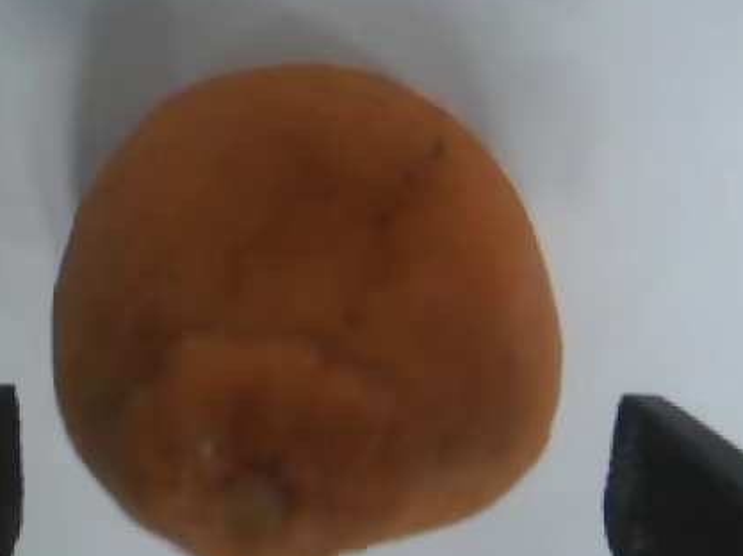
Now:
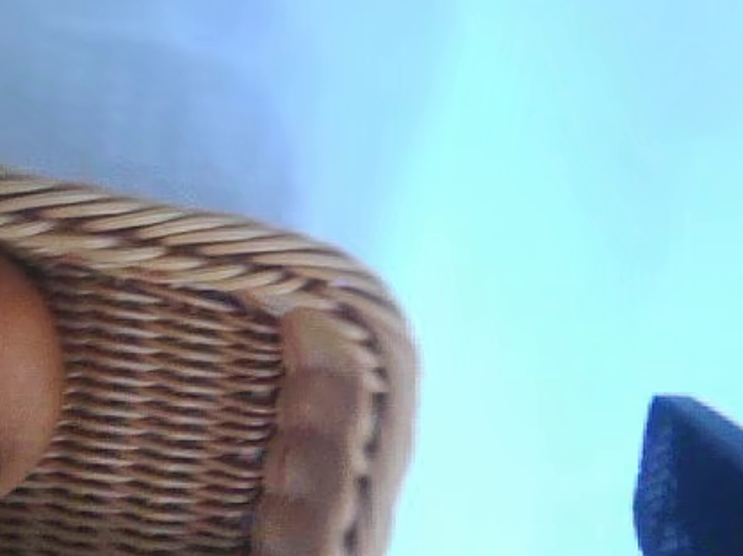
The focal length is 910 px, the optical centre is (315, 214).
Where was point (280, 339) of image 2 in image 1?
out of view
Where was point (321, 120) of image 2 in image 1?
out of view
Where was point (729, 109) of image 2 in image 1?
out of view
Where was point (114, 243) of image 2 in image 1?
out of view
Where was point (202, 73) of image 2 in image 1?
out of view
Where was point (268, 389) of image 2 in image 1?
out of view
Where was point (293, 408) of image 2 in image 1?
out of view
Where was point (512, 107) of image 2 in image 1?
out of view
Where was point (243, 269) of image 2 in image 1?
out of view
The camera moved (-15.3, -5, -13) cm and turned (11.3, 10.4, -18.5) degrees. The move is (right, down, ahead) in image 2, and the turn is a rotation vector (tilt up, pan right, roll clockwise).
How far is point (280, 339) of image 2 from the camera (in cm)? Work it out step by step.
In image 1: out of view, so can't triangulate
Estimated depth ≈ 28.6 cm
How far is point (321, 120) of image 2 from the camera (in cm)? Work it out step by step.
In image 1: out of view, so can't triangulate
Estimated depth ≈ 28.6 cm
